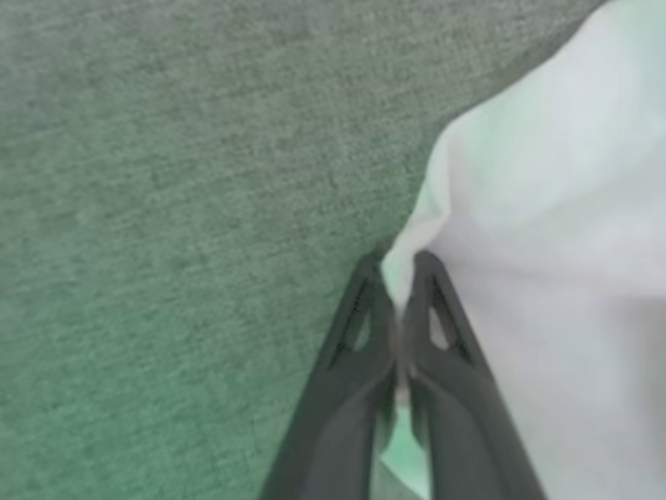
Where along the depth axis is pixel x=471, y=52, counting from the camera? Measure in centimetres. Reply in plain English.
Answer:
It's 10.1 cm away.
Where along the depth axis is pixel x=212, y=469, counting from the camera? Measure in centimetres. Reply in plain English.
Answer:
It's 11.2 cm away.
Where along the depth axis is pixel x=298, y=149, counting from the camera? Measure in centimetres. Reply in plain English.
Answer:
It's 10.2 cm away.
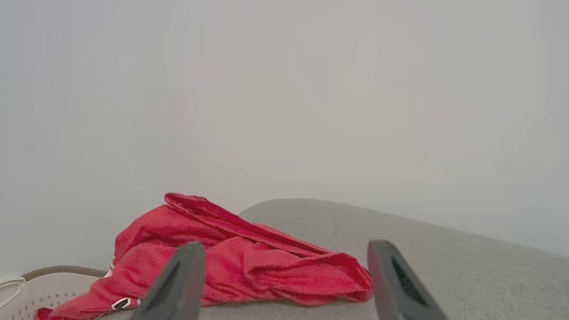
Where along the depth axis is the garment at pixel x=244, y=265, counting from the camera? Measure in centimetres. Reply in plain English.
Answer:
It's 33.0 cm away.
Where along the depth axis is pixel x=205, y=157, counting from the camera? Measure in centimetres. Reply in plain English.
Answer:
It's 80.2 cm away.
Where along the depth axis is pixel x=107, y=197, counting from the camera? Measure in centimetres. Reply in plain English.
Answer:
It's 81.5 cm away.
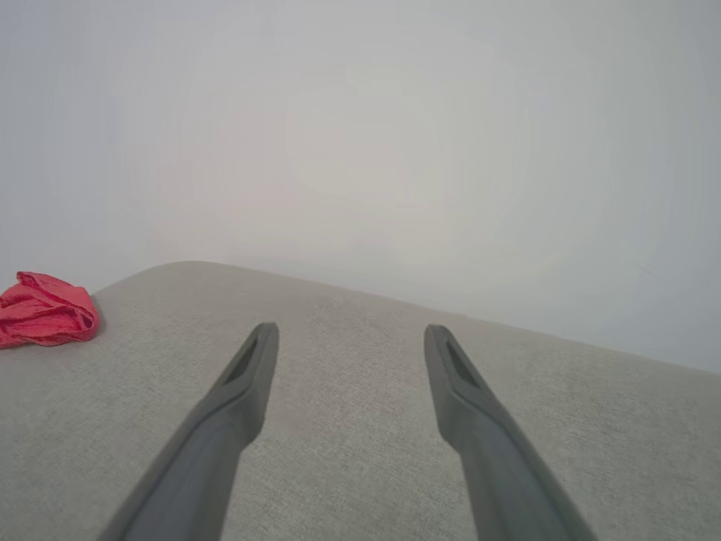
Where along the depth axis is pixel x=569, y=86, counting from the camera? Measure in centimetres. Reply in plain English.
Answer:
It's 39.9 cm away.
Where along the depth axis is pixel x=328, y=324, counting from the camera? Measure in centimetres. Reply in plain English.
Answer:
It's 39.3 cm away.
Where along the depth axis is the garment at pixel x=35, y=315, counting from the camera? Measure in centimetres. Reply in plain English.
Answer:
It's 40.4 cm away.
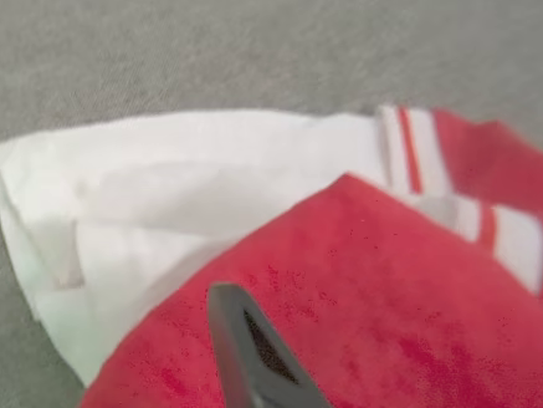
Where along the depth axis is the white sleeve at pixel x=149, y=195, counting from the camera? Measure in centimetres. Reply in plain English.
Answer:
It's 16.8 cm away.
Where along the depth axis is pixel x=541, y=118, counting from the camera? Measure in centimetres. Reply in plain English.
Answer:
It's 23.9 cm away.
Where along the depth axis is pixel x=157, y=190, counting from the camera? Measure in centimetres. Reply in plain English.
Answer:
It's 16.9 cm away.
